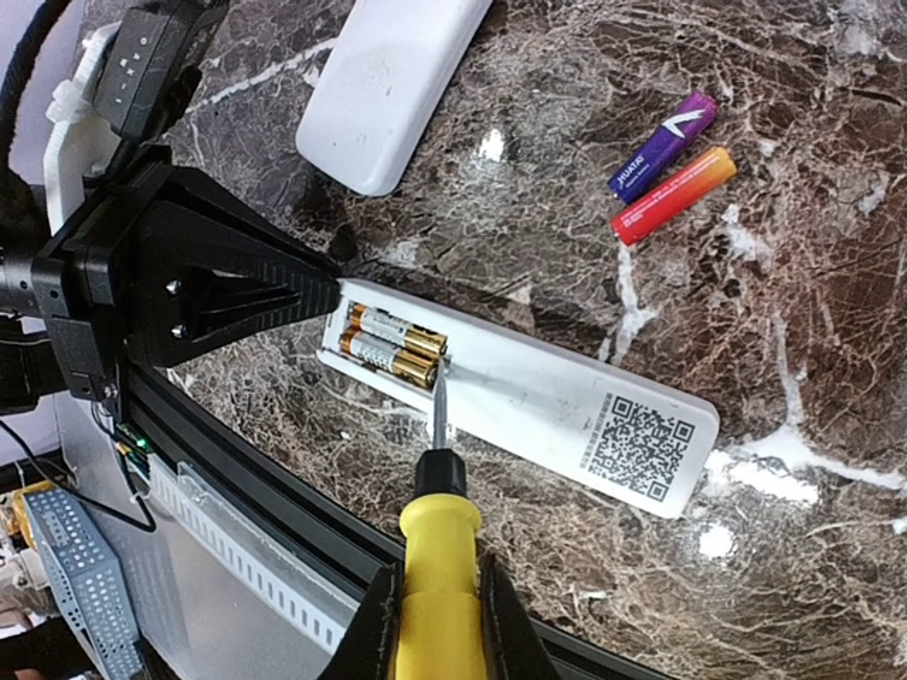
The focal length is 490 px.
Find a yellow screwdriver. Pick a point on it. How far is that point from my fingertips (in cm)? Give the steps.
Where the fingertips would meet: pixel (441, 586), depth ≈ 9.4 cm
Yellow screwdriver: pixel (440, 648), depth ≈ 7.2 cm
Ahead = object depth − fingertip depth = 7.2 − 9.4 = -2.2 cm
Right of the fingertips ≈ 0.0 cm
Down from the fingertips ≈ 0.1 cm
Distance = √(ahead² + right² + down²) = √((-2.2)² + 0.0² + 0.1²) = 2.2 cm
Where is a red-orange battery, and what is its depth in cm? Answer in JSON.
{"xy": [713, 169], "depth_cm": 11.8}
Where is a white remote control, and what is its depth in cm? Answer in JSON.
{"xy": [398, 53], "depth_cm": 15.5}
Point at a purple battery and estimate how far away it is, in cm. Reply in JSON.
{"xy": [695, 114], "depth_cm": 11.7}
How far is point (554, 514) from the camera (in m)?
0.174
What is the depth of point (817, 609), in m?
0.122
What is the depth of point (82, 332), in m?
0.128
